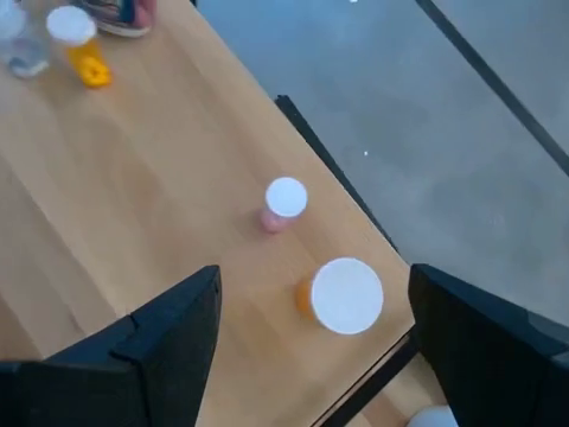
orange bottle position in the image ... x=343, y=294
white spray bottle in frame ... NO
